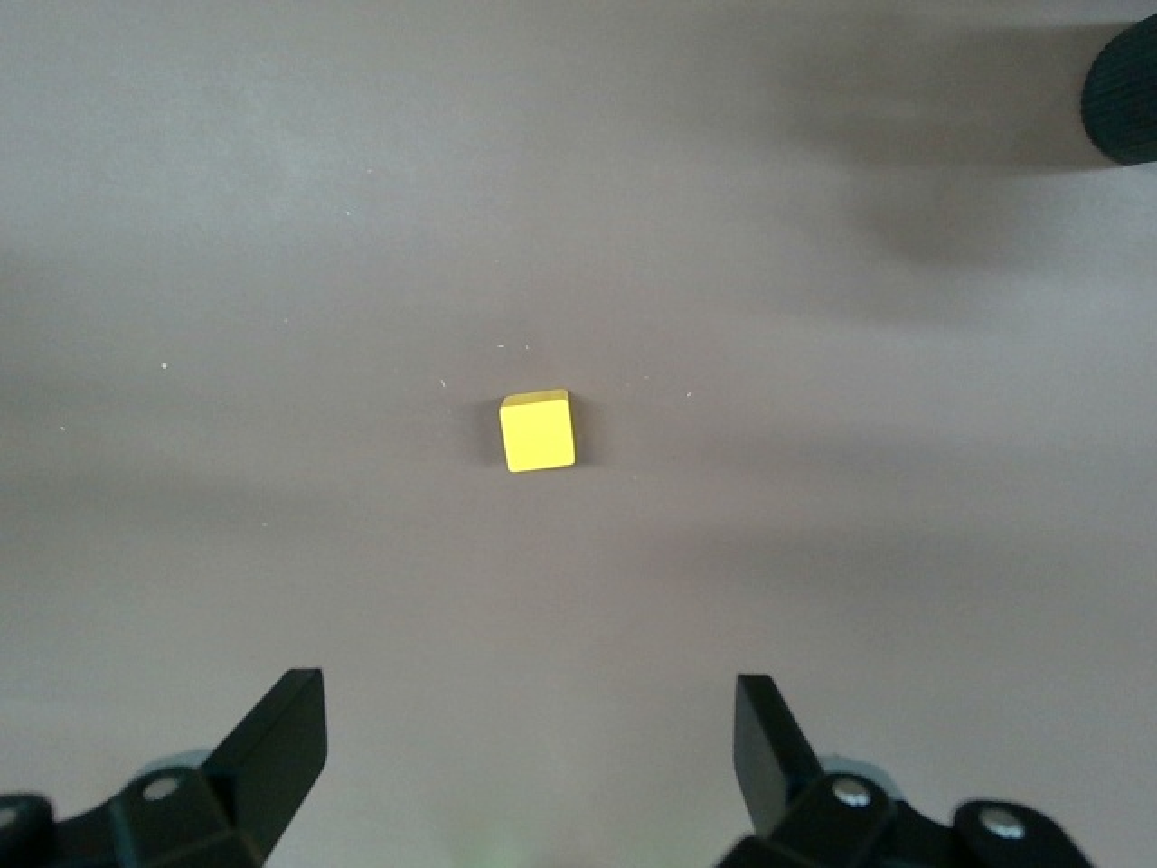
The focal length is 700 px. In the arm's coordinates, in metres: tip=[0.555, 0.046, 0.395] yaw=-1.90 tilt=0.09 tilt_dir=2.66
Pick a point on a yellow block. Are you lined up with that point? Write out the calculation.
Yellow block: at (536, 416)
Where the gripper would land: (569, 420)
Gap right in the image ≈ -0.023 m
Gap up in the image ≈ 0.004 m
Image right, in the arm's axes = (cos(yaw), sin(yaw)) = (cos(-1.90), sin(-1.90)) = (-0.323, -0.946)
Image up, in the arm's axes = (-sin(yaw), cos(yaw)) = (0.946, -0.323)
Move = gap right × image right + gap up × image up = -0.023 × (-0.323, -0.946) + 0.004 × (0.946, -0.323) = (0.011, 0.020) m
New position = tip + move = (0.555, 0.046) + (0.011, 0.020) = (0.566, 0.066) m
Distance to move = √(0.011² + 0.020²) = 0.023 m
Lined up (within 0.02 m)? 0.023 ≥ 0.02, so no
